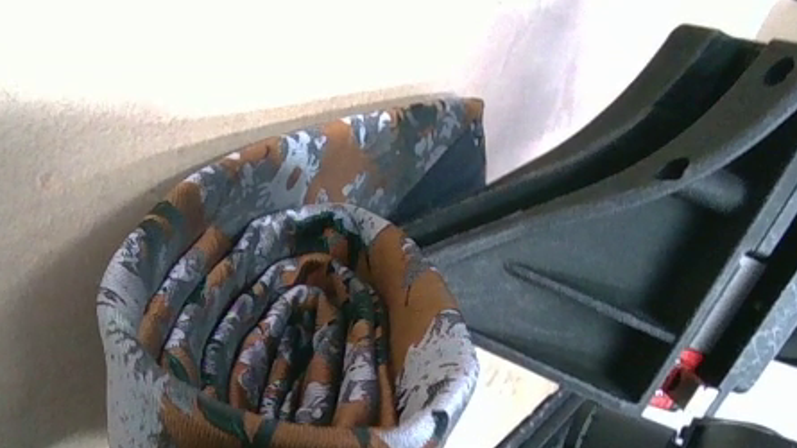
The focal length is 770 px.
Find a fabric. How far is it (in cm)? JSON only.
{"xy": [289, 350], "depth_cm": 14.0}
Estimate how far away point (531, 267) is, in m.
0.20
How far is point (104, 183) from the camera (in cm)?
14.3
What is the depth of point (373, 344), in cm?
13.6
